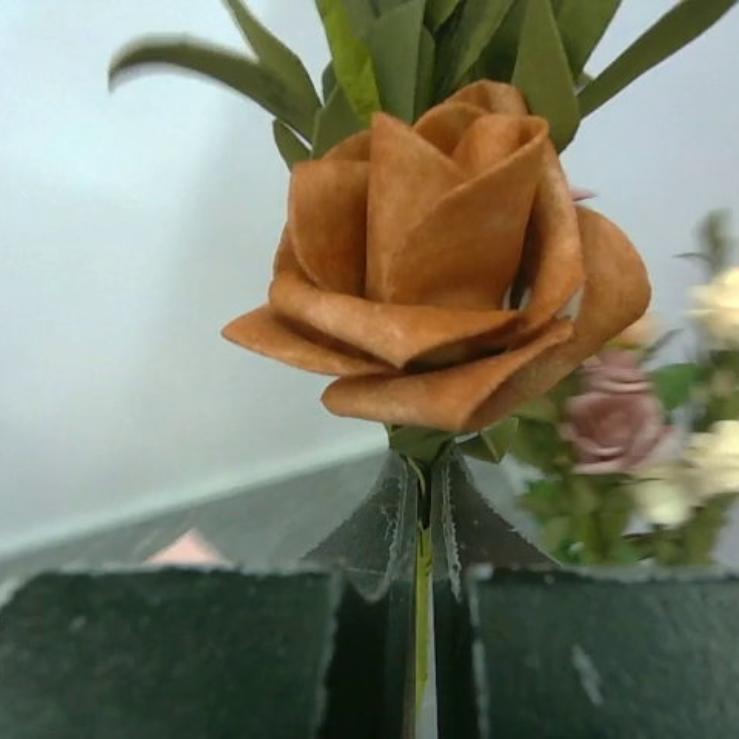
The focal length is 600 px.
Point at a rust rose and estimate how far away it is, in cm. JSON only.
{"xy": [445, 280], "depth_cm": 9.6}
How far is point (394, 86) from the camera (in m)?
0.106
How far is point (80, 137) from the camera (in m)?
0.604
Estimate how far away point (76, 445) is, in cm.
77.5
